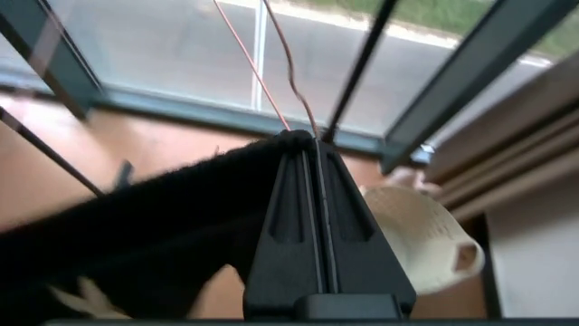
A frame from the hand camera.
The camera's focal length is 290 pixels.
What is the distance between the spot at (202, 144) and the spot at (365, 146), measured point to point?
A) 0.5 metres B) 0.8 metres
B) 0.8 metres

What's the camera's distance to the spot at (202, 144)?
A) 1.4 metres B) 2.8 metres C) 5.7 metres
A) 1.4 metres

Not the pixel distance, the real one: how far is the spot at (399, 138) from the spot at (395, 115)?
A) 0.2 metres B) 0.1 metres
B) 0.1 metres

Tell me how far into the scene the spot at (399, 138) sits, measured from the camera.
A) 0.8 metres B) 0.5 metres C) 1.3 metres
C) 1.3 metres

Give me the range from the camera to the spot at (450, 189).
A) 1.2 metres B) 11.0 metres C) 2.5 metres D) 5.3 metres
A) 1.2 metres

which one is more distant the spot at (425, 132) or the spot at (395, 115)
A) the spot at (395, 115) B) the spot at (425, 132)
A) the spot at (395, 115)

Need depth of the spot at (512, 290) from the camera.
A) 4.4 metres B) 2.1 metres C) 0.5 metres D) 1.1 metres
D) 1.1 metres

